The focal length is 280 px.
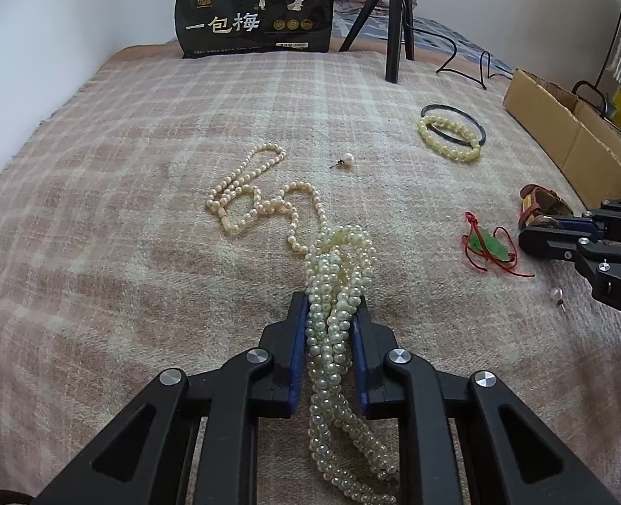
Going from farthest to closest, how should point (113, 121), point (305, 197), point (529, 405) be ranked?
point (113, 121)
point (305, 197)
point (529, 405)

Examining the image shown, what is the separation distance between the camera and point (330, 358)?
0.336 ft

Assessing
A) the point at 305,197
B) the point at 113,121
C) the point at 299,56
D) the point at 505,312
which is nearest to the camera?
the point at 505,312

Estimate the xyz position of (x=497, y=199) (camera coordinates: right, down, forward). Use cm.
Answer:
(13.8, -3.7, 17.3)

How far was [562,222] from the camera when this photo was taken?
0.431 feet

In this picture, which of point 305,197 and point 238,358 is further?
point 305,197

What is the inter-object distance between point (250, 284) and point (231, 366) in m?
0.058

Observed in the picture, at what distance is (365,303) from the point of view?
0.373 feet

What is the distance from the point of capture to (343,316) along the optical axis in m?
0.109

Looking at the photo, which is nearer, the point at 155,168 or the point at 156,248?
the point at 156,248

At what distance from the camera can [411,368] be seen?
7.4 cm

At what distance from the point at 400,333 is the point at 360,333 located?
0.033 meters

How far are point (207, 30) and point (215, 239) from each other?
0.365 meters

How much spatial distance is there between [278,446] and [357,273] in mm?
81

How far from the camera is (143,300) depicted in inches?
4.74

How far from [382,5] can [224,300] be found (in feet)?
3.857

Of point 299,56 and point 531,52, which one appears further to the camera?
point 531,52

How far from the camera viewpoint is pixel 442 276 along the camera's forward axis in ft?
0.445

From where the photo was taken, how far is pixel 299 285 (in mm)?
132

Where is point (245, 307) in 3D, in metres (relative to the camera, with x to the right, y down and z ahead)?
(-0.029, 0.025, 0.124)

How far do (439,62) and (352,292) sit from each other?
478 millimetres

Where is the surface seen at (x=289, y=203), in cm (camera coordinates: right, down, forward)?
(-1.2, -2.7, 15.7)

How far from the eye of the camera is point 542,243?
0.134 meters
